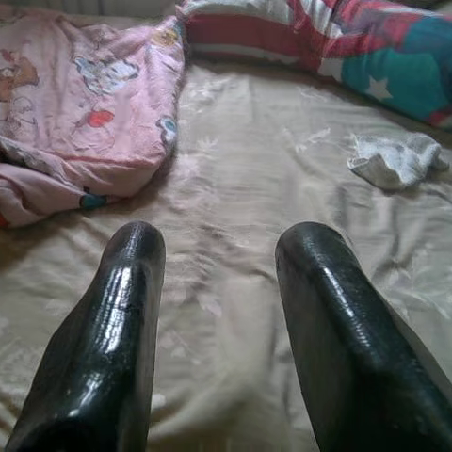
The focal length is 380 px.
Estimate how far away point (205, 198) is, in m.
0.593
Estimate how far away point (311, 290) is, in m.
0.078
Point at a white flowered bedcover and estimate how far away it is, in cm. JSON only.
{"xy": [258, 167], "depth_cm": 66.1}
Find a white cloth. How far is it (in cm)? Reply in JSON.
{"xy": [394, 164], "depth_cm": 64.7}
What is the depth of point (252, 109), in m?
0.811
